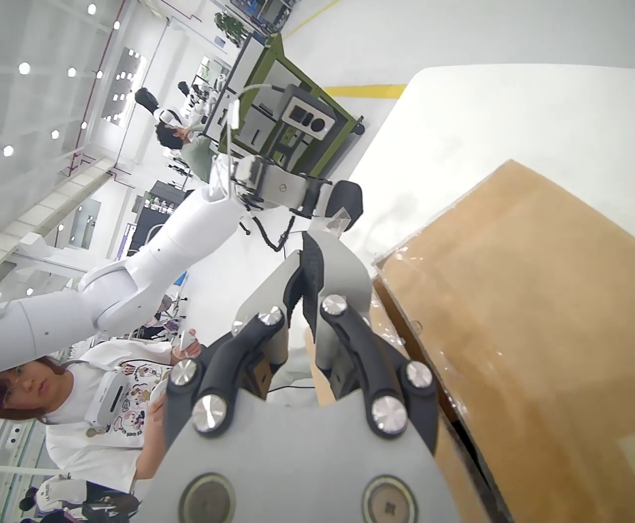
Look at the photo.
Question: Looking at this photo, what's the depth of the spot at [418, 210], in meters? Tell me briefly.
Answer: The spot at [418, 210] lies at roughly 0.37 meters from the camera.

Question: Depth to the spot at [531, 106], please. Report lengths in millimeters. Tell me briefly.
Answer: Looking through the camera, the spot at [531, 106] is about 271 millimeters away.

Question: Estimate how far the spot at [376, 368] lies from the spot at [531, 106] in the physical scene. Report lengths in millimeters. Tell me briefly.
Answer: distance from the spot at [531, 106] to the spot at [376, 368] is roughly 403 millimeters

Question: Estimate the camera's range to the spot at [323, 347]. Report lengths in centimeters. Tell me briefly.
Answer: The z-distance from the camera to the spot at [323, 347] is 9 centimeters.

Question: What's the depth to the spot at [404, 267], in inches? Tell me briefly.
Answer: The range from the camera to the spot at [404, 267] is 7 inches.

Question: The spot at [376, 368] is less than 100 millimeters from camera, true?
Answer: yes

